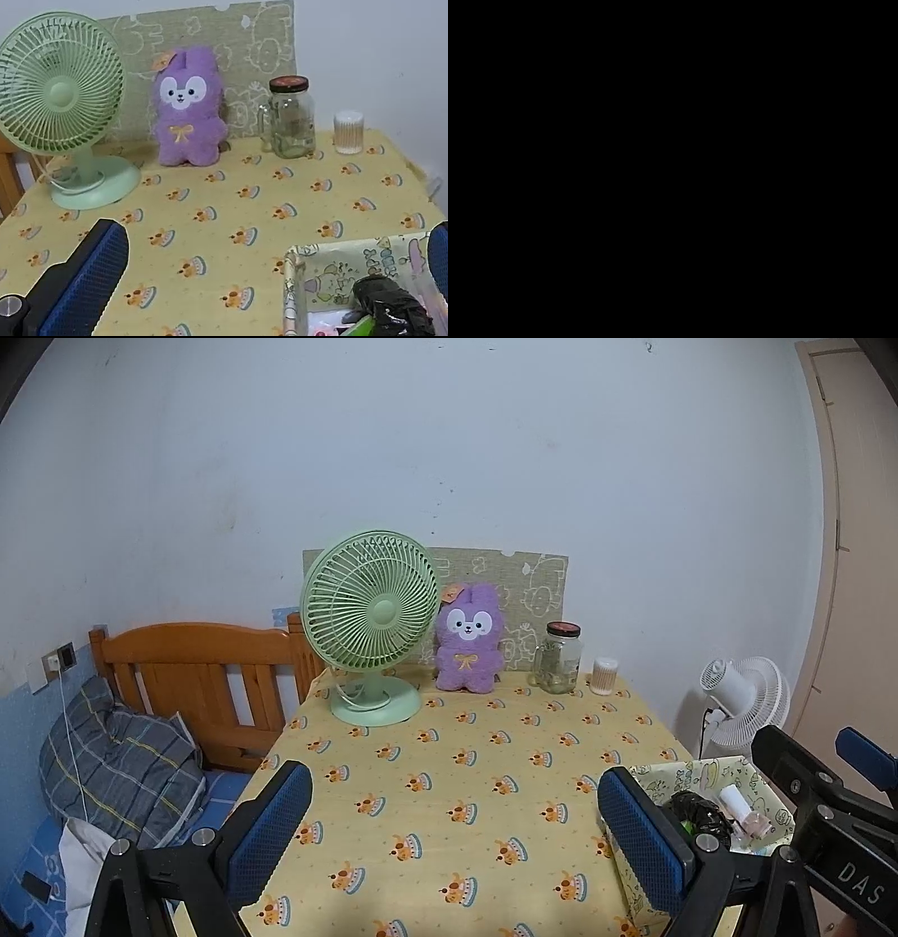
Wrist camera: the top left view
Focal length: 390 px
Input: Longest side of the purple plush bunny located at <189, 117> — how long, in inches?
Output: Best guess, 8.7 in.
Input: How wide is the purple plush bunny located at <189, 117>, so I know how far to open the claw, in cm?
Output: 12.8 cm or so.
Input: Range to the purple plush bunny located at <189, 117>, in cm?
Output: It's about 68.6 cm away.
